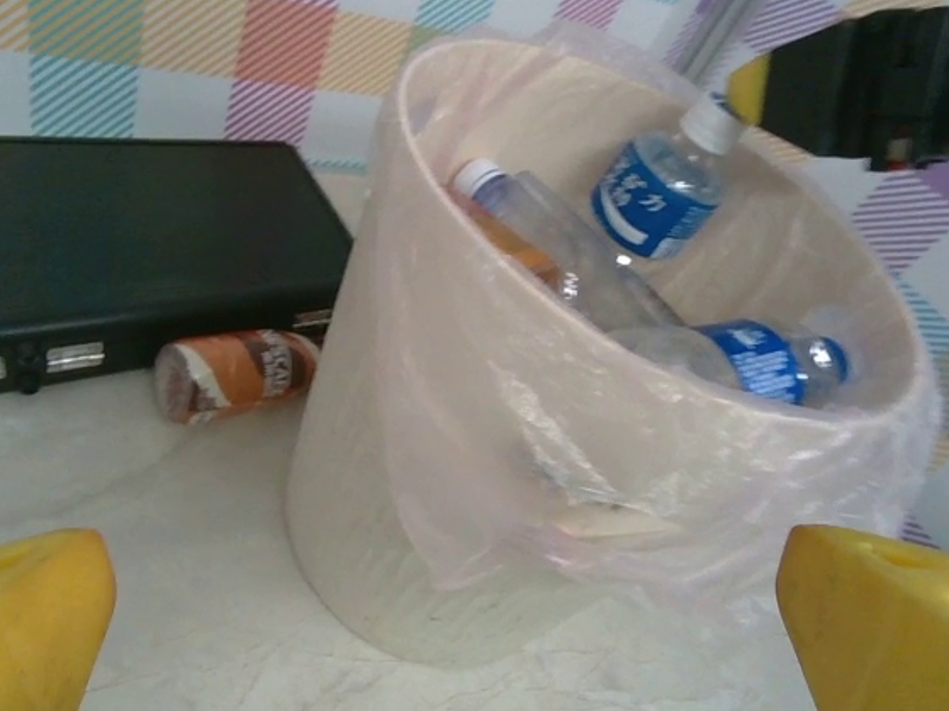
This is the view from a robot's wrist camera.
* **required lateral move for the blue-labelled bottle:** Right.
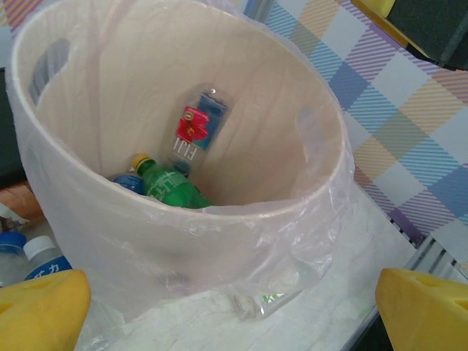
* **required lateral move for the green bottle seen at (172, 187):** Left.
